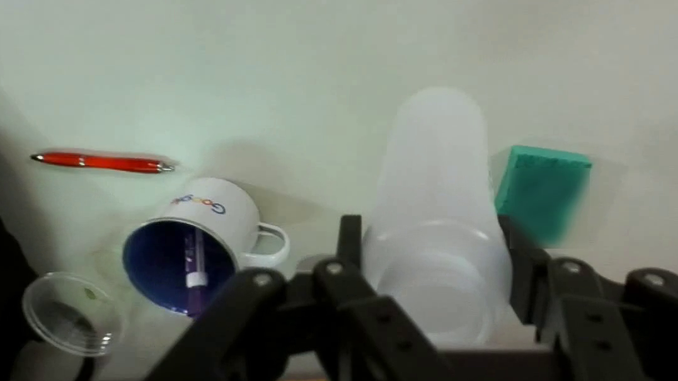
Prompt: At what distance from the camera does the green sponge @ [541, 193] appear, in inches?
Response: approximately 15.6 in

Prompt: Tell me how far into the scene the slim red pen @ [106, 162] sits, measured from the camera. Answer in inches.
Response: approximately 16.7 in

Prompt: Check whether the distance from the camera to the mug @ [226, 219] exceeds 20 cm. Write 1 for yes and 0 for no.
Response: 1

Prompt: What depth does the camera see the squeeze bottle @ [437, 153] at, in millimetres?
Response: approximately 195 mm

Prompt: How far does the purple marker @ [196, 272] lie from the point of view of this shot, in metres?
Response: approximately 0.394 m

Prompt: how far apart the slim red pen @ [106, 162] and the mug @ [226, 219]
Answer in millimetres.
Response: approximately 134 mm

